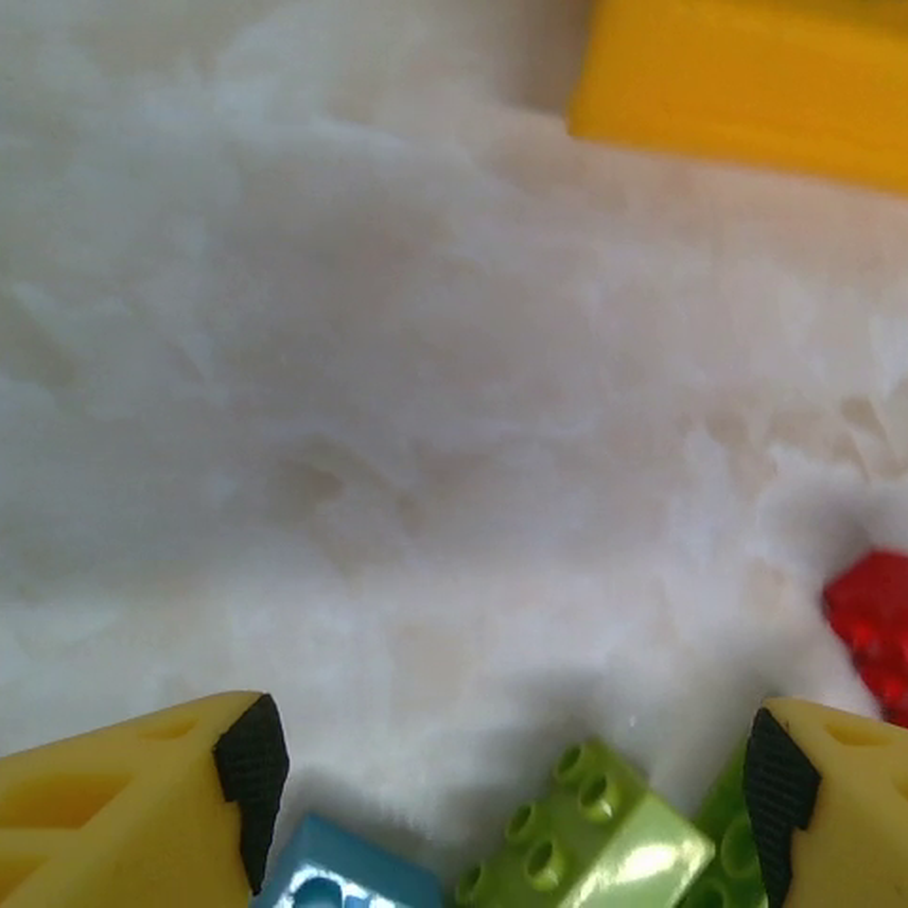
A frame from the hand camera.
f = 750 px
Would sliding the lime green brick located at (602, 842) a little leftward in the image bring it nearer to the sky-blue studded plastic brick located at (328, 869)?
=> Yes
If I exchange the positions of the lime green brick located at (602, 842) and the sky-blue studded plastic brick located at (328, 869), which way does the sky-blue studded plastic brick located at (328, 869) travel in this photo, right or left?
=> Right
